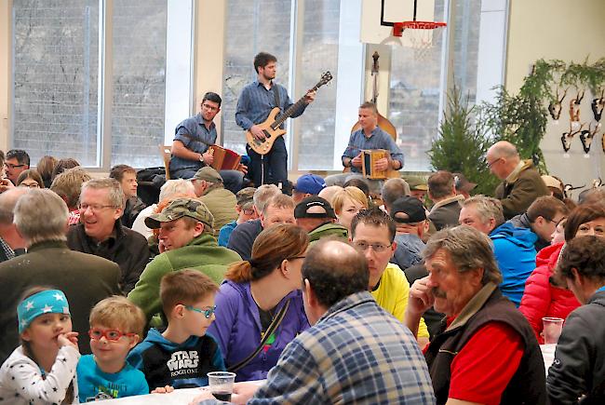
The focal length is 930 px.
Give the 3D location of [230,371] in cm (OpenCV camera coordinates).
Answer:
(-30, 69, 381)

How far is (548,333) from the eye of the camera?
4.26 meters

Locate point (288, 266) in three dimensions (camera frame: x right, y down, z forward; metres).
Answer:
(-0.06, 0.26, 3.81)

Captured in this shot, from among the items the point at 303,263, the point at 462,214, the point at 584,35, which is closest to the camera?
the point at 303,263

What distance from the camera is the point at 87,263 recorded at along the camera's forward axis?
12.6 ft

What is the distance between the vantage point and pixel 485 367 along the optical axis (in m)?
3.05

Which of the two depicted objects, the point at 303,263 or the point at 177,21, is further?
the point at 177,21

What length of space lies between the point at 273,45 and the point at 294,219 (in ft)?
26.5

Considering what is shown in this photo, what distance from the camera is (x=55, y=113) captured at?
1124 cm

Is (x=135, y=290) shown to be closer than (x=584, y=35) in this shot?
Yes

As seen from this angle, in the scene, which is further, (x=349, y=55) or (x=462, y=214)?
(x=349, y=55)

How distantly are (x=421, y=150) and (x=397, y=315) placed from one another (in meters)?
11.1

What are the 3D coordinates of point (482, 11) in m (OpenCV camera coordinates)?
(3.04, -3.22, 15.67)

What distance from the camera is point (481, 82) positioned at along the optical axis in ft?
52.1

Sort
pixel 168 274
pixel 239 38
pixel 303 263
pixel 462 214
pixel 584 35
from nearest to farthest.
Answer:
1. pixel 303 263
2. pixel 168 274
3. pixel 462 214
4. pixel 239 38
5. pixel 584 35

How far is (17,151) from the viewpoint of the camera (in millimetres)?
9352

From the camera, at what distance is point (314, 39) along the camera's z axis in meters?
13.7

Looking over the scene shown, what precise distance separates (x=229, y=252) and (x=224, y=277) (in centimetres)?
56

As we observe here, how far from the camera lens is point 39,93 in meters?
11.1

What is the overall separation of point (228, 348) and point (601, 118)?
1367 cm

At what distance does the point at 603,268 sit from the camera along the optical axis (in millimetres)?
3562

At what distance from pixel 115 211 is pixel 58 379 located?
6.18 ft

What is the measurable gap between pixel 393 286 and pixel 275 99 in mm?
6775
